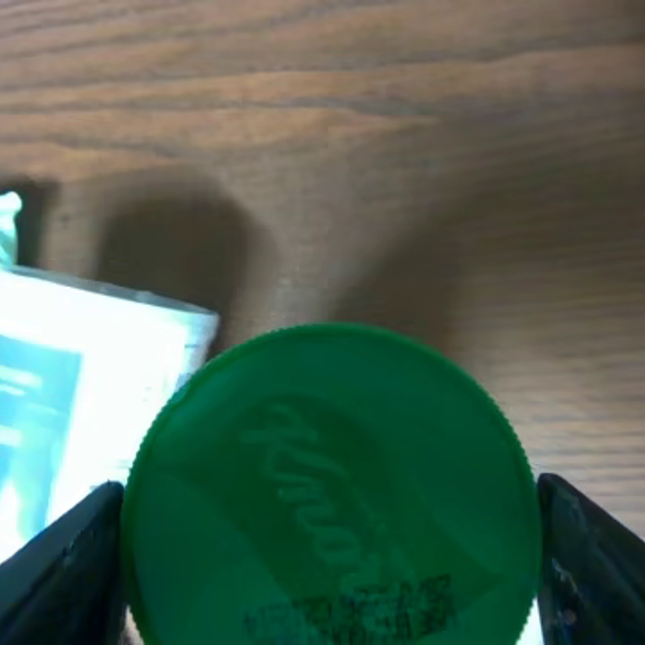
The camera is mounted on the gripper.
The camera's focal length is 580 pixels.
> Distance, please: fingertips to the label at (x=15, y=386). Report lengths in mm. Return JSON.
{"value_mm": 109}
> You're looking through the wrist camera. How would you move to aim straight at the green lid at (x=330, y=520) in mm? Return JSON. Use signs: + is right and up.
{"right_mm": 1, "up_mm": 10}
> What depth would a depth sensor at the camera report for the green lid at (x=330, y=520) in mm? Return JSON.
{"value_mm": 84}
